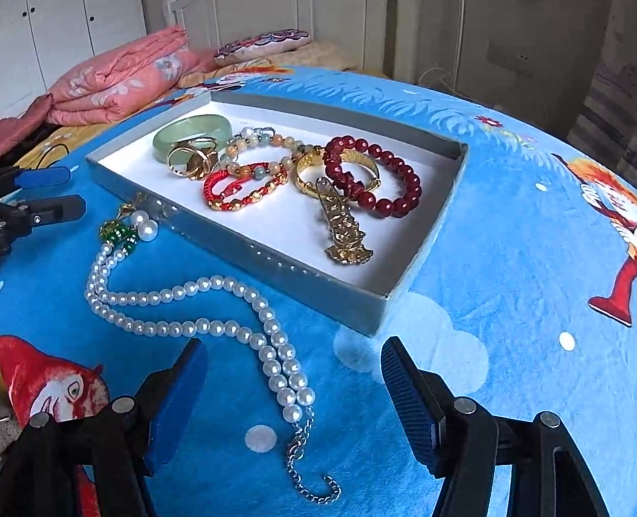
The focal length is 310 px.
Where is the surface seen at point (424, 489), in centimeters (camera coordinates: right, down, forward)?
(4.4, 8.9, 9.1)

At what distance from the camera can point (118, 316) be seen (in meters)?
0.142

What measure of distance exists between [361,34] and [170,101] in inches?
36.67

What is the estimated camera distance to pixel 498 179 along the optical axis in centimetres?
24.0

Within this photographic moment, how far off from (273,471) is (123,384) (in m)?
0.082

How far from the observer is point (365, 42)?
0.988m

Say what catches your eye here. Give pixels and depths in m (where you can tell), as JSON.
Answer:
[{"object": "folded pink quilt", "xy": [117, 80], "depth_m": 0.802}, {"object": "shallow grey box", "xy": [369, 309], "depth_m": 0.123}, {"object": "dark red bead bracelet", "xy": [374, 176]}, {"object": "white pearl necklace", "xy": [203, 307]}, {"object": "gold hair clip", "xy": [344, 231], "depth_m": 0.175}, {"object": "red cord bracelet", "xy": [243, 191]}]

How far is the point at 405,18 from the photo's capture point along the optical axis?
32.65 inches

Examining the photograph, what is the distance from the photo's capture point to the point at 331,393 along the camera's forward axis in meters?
0.122

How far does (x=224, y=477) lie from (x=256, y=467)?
0.55 inches

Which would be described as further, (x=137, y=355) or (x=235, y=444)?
(x=137, y=355)

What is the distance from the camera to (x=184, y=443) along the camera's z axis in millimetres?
103

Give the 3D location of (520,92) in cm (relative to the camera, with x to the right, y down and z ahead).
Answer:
(70.9, -57.2, 79.6)

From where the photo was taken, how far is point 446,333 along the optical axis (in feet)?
0.461

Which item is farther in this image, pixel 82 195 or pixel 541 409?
pixel 82 195

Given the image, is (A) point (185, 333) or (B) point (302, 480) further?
(A) point (185, 333)

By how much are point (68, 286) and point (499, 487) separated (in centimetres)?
26.6

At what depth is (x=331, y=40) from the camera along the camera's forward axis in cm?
105.2
